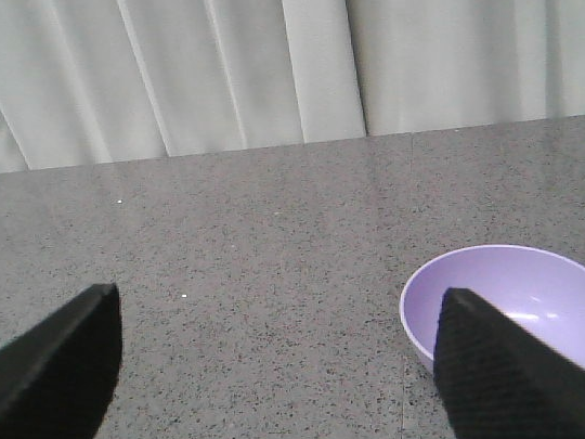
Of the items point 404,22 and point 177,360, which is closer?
point 177,360

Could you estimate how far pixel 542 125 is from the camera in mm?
695

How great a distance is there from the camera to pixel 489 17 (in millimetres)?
675

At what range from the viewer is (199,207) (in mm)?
689

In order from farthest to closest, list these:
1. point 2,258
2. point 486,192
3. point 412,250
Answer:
point 2,258 → point 486,192 → point 412,250

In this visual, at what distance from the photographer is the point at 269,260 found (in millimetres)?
557

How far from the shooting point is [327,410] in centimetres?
38.8

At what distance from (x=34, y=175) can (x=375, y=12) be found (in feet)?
2.059

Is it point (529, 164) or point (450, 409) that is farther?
point (529, 164)

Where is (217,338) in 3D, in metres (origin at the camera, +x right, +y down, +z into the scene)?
(-0.066, 0.103, 0.472)

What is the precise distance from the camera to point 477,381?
0.101 metres

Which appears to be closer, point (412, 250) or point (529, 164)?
point (412, 250)

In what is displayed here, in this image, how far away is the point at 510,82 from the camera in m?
0.709

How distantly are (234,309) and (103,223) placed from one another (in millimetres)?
294

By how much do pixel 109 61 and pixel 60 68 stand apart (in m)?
0.097

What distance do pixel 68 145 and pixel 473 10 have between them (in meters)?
0.670

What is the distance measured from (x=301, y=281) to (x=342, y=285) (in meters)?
0.042

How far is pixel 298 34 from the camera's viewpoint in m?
0.717

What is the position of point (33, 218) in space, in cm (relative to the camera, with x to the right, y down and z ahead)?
(-37.0, -0.2, 76.4)

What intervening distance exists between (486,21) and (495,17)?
0.011 metres

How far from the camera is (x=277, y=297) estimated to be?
1.651 feet

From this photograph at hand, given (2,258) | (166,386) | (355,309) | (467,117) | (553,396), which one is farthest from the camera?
(467,117)

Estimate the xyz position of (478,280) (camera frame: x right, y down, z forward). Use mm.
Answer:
(143, 47, 422)
